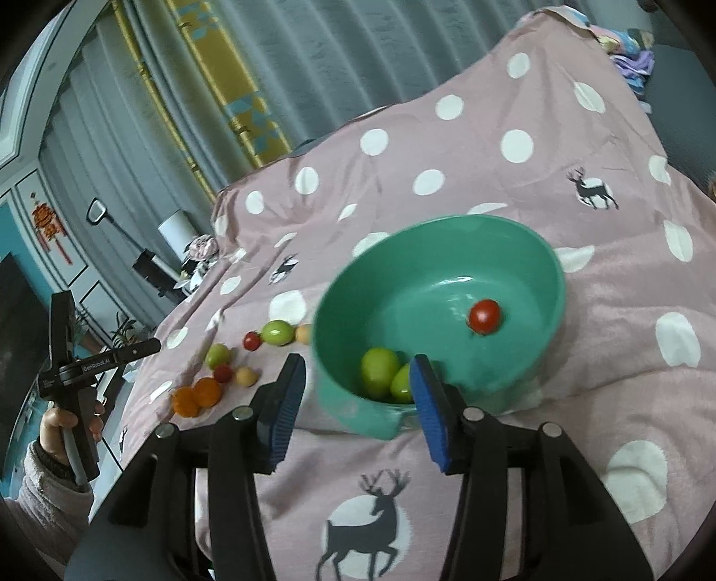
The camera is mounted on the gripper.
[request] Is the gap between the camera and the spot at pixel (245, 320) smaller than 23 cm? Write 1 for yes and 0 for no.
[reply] 0
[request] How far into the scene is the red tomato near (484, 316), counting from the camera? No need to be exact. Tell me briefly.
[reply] About 22 cm from the camera.
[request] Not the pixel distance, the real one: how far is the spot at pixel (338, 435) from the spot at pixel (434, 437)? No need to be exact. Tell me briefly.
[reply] They're about 13 cm apart.
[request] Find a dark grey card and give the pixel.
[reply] This image doesn't seem to have a dark grey card in it.
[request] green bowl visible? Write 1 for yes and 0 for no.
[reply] 1
